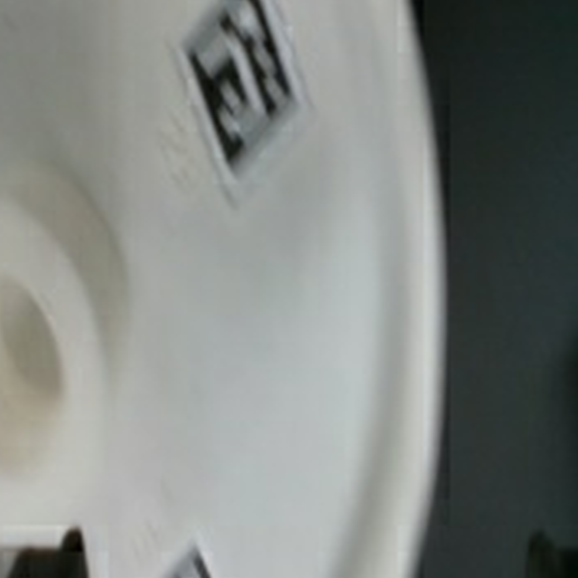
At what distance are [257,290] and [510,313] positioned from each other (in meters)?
0.07

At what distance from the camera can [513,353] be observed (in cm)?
15.3

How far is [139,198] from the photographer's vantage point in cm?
13.4

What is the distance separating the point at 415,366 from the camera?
0.472ft

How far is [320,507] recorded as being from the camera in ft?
0.49

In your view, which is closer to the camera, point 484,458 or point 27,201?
point 27,201

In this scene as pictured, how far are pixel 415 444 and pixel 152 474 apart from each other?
0.07 meters

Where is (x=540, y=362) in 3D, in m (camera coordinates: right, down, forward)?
(0.073, 0.012, 0.154)

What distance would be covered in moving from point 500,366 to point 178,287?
9.3cm

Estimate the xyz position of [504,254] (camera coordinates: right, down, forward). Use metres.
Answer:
(0.061, -0.005, 0.149)

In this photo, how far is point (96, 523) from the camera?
14.4 centimetres

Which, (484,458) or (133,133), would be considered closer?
(133,133)

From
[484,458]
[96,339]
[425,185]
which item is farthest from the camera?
[484,458]

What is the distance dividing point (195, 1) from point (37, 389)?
0.236 feet

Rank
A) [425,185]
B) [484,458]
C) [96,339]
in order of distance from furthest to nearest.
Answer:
[484,458] → [425,185] → [96,339]

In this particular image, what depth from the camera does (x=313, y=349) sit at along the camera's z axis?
0.465 ft

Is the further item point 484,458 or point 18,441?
point 484,458

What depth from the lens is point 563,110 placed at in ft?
0.48

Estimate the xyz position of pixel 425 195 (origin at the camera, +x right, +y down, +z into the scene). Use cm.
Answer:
(3.6, -1.4, 13.7)

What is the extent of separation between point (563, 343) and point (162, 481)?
0.386 ft

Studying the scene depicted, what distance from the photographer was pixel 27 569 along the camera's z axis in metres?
0.07

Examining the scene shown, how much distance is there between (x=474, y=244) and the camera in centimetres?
14.8

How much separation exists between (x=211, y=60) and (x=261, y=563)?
0.08 m
